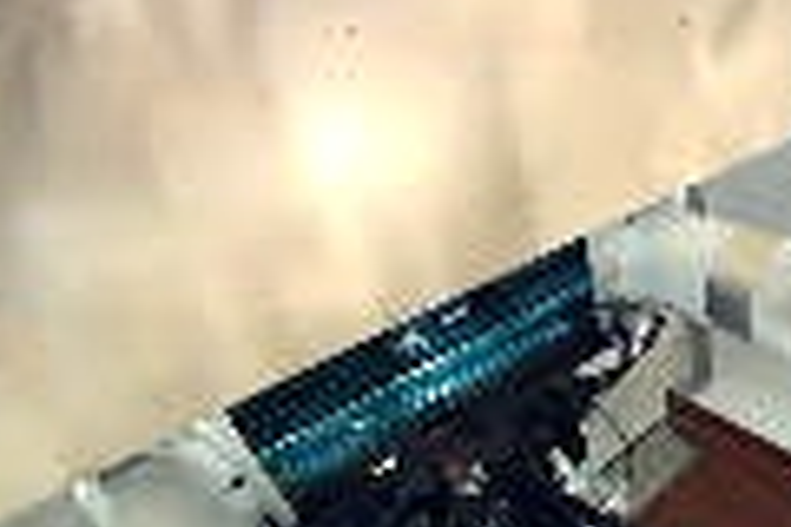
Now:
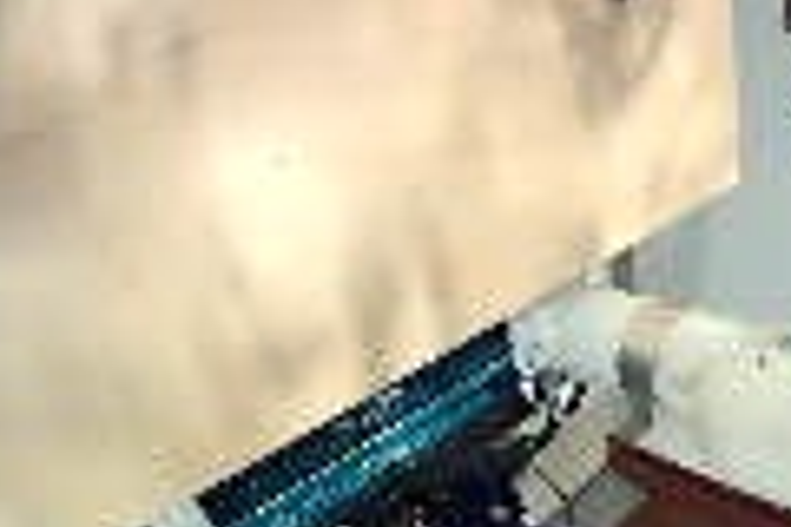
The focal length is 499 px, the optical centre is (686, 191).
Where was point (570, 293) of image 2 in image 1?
[655, 213]
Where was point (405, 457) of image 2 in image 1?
[464, 386]
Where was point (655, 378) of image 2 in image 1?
[752, 315]
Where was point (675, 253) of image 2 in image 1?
[747, 207]
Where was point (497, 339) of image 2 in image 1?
[576, 259]
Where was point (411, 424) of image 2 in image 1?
[474, 350]
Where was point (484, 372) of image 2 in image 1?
[555, 298]
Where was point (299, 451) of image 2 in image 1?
[347, 368]
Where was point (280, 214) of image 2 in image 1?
[342, 86]
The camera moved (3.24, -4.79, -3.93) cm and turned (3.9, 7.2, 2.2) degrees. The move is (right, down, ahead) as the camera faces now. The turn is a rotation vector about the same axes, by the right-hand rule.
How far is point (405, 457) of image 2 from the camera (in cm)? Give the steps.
In image 1: (464, 386)
Lens distortion: too large to triangulate
Estimated depth ≈ 37.8 cm
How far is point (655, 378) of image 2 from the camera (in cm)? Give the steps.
In image 1: (752, 315)
Lens distortion: small
With the camera's turn undone = (752, 315) rotated by (-3.9, -7.2, -2.2) degrees = (695, 349)
Parallax in x = 695 - 655 = 40 px
Pixels from centre = 695 - 686 = 9 px
Depth = (focal length · move right - pixels from centre · move ahead) / parallax = (499 · 3.24 - 9 · (-3.93)) / 40 = (1616.76 - (-35.37)) / 40 = 1652.13 / 40 = 41.3 cm
